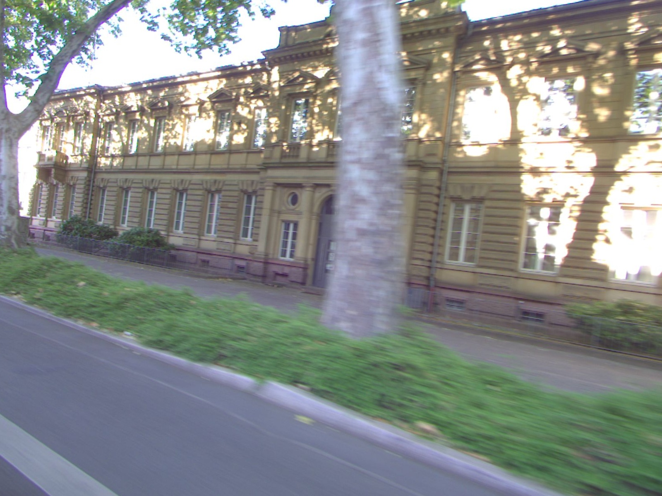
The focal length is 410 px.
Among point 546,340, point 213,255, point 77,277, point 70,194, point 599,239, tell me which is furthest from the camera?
point 70,194

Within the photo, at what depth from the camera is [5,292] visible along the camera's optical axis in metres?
7.66

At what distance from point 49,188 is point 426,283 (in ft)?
90.0

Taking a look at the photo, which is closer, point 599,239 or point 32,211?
point 599,239

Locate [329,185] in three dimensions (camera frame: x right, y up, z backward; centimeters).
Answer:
(-6, 250, -1701)

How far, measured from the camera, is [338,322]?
4.97 meters

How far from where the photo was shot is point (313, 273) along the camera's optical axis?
17472 millimetres

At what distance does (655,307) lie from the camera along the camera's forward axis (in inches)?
429

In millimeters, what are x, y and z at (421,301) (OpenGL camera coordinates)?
(3213, -1851, -14700)

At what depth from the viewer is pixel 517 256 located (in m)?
14.1

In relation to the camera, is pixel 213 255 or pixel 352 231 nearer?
pixel 352 231

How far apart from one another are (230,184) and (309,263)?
6.51 metres

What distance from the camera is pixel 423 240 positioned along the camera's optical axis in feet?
49.2

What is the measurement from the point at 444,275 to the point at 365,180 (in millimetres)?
11297

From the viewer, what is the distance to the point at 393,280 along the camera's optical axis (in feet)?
15.5

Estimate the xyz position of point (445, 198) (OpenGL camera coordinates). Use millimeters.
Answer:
(4230, 1756, -15391)

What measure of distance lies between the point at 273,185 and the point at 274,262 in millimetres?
3296

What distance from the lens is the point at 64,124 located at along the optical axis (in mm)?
27446

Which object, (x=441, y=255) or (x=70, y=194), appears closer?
(x=441, y=255)

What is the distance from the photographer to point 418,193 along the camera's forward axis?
15219mm

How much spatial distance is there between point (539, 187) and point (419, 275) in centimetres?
479

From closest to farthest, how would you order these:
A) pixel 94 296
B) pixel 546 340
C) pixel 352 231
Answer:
pixel 352 231, pixel 94 296, pixel 546 340

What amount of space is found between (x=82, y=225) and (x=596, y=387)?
23.7 m
